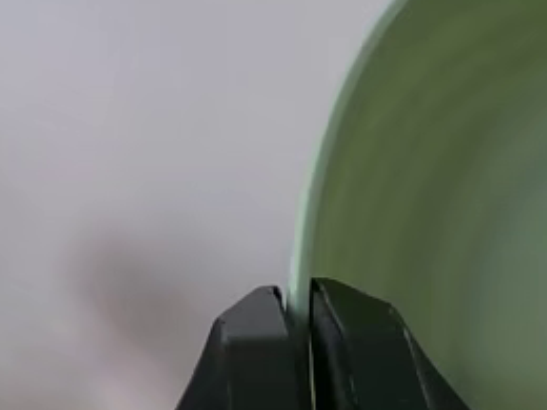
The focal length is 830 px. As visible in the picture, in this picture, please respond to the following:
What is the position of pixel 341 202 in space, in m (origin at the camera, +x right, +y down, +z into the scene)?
(0.009, 0.000, 0.115)

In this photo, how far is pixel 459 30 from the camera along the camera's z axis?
0.130 metres

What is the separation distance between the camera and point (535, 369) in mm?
134

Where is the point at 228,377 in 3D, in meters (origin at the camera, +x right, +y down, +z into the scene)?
(-0.004, 0.016, 0.077)

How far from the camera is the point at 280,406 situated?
73 mm

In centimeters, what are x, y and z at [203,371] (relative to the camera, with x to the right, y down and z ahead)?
(-0.7, 1.6, 8.1)

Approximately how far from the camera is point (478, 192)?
13.8cm

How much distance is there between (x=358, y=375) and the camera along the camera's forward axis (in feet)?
0.253

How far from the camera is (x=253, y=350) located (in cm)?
8.0

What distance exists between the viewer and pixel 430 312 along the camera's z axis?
128 millimetres

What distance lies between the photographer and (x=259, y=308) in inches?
3.52

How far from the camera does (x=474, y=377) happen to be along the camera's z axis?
129mm
